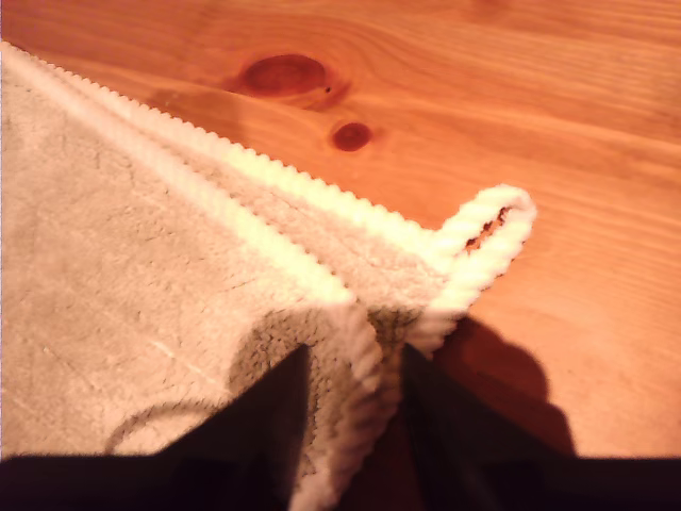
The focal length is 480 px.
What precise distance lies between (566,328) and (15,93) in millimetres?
245

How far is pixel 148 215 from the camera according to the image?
0.18 metres

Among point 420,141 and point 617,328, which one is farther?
point 420,141

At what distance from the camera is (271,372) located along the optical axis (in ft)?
0.36

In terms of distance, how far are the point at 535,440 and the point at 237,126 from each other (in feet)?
0.54

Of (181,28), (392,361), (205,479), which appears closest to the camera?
(205,479)

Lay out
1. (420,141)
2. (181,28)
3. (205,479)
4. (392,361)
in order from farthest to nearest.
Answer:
1. (181,28)
2. (420,141)
3. (392,361)
4. (205,479)

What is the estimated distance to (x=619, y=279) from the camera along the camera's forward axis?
14.7cm

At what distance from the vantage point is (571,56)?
0.562 feet

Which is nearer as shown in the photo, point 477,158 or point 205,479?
point 205,479

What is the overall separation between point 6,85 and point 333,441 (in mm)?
215

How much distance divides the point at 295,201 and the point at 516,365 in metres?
0.09

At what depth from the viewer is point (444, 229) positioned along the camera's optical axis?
5.74 inches

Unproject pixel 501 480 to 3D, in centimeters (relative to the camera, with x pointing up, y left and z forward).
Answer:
(-3.1, -2.1, 6.7)

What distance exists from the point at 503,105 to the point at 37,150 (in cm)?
18.8

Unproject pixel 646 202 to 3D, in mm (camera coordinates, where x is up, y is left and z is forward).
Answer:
(16, -93, 151)

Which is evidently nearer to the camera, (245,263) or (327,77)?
(245,263)

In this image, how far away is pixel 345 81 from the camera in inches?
7.63

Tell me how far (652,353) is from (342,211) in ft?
0.33

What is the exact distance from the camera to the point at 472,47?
183mm

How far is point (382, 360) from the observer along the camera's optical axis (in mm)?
138

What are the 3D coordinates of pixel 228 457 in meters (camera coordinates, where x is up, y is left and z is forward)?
(-0.032, 0.019, 0.077)

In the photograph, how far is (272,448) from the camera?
91 mm
